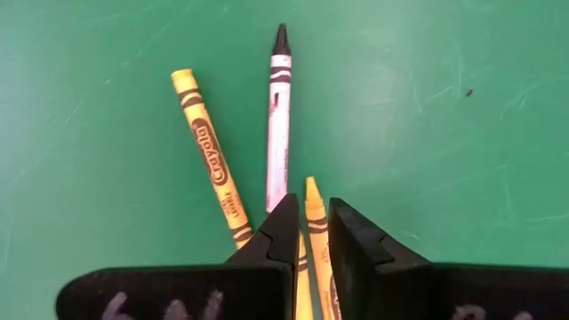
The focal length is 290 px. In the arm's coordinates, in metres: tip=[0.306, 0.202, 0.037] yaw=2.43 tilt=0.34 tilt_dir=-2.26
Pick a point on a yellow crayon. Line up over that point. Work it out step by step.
Yellow crayon: pixel (313, 218)
Where the gripper would land: (311, 200)
Error right in the image: about 0.002 m
Error up in the image: about -0.008 m
Image right, in the arm's axes = (cos(yaw), sin(yaw)) = (cos(2.43), sin(2.43)) = (-0.757, 0.653)
Image up, in the arm's axes = (-sin(yaw), cos(yaw)) = (-0.653, -0.757)
Move = error right * image right + error up * image up = 0.002 * (-0.757, 0.653) + (-0.008) * (-0.653, -0.757) = (0.004, 0.007) m
New position = tip + move = (0.306, 0.202) + (0.004, 0.007) = (0.310, 0.209) m
Length of the move = sqrt(0.004^2 + 0.007^2) = 0.008 m
Already lined up (within 0.02 m)? 0.008 < 0.02, so yes
